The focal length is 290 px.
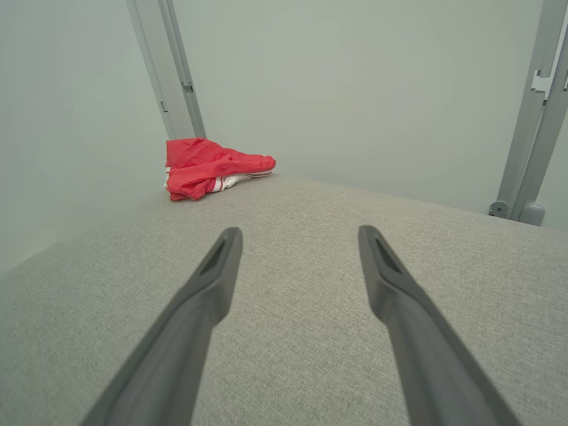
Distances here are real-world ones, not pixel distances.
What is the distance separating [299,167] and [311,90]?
0.771 feet

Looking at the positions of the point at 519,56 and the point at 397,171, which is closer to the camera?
the point at 519,56

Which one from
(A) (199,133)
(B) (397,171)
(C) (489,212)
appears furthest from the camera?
(A) (199,133)

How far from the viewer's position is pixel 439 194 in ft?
2.30

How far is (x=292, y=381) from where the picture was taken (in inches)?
8.40

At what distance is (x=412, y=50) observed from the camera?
0.60 m

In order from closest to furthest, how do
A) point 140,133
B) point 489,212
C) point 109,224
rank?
point 109,224 < point 489,212 < point 140,133

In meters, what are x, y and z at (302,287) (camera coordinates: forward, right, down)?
(0.289, 0.019, 0.074)

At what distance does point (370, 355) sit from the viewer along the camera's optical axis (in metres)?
0.22

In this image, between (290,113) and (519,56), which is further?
(290,113)

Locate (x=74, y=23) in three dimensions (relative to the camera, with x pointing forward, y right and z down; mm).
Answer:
(747, -554, -503)

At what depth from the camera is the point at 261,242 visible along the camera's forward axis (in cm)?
36.3

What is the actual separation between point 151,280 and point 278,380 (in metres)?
0.20

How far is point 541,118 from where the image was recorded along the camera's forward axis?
524 millimetres

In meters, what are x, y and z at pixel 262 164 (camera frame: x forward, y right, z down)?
(0.565, -0.042, -0.094)

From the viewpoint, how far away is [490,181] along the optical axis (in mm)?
620

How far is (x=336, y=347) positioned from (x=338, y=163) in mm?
662

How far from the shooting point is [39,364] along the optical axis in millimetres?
274

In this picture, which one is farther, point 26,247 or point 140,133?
point 140,133

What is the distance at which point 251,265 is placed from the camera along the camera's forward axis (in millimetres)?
327

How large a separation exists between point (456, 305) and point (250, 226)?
25.5 centimetres

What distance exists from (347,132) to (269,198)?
0.41 m

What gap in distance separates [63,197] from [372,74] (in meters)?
0.89
